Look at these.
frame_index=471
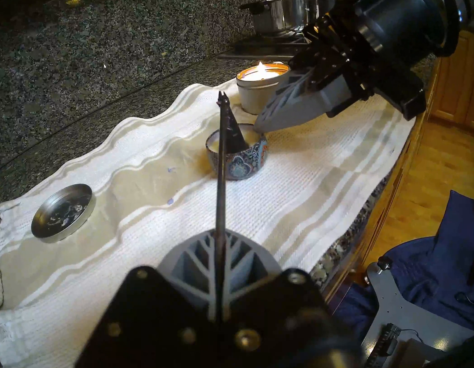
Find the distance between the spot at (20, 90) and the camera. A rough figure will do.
around 0.38 metres
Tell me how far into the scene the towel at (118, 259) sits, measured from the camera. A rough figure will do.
around 0.17 metres
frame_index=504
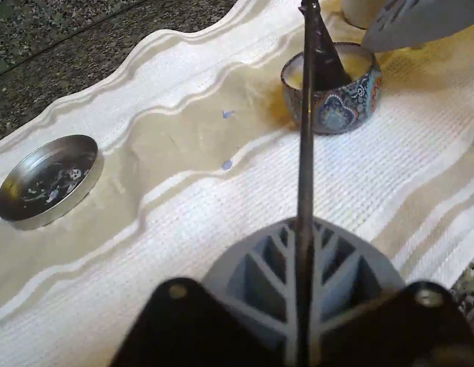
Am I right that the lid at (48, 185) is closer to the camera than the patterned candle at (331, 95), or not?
no
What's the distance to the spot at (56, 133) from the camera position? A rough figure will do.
around 0.33 metres
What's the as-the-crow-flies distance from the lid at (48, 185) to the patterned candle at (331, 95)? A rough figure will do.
around 0.21 metres
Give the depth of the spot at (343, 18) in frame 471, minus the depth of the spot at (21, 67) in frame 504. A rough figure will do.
-0.39 metres
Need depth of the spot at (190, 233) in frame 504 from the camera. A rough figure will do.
around 0.19 metres
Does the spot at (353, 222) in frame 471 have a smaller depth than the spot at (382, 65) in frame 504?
yes
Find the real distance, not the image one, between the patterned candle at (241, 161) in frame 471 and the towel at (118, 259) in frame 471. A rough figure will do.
around 0.14 metres
